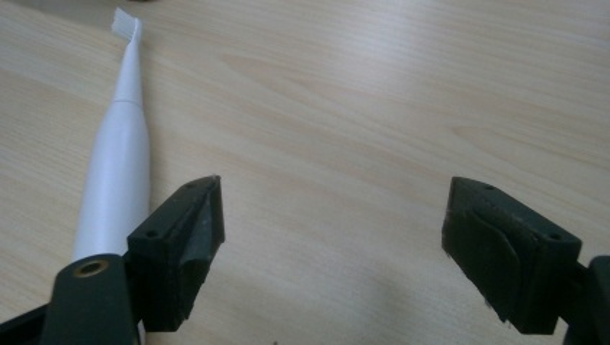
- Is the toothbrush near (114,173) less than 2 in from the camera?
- No.
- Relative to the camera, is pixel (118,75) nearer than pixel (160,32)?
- Yes.
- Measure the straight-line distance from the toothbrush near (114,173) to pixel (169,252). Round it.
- 4 in.
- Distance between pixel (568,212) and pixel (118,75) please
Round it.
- 10 in.
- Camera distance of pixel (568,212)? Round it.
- 6 in.
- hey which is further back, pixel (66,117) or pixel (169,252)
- Pixel (66,117).
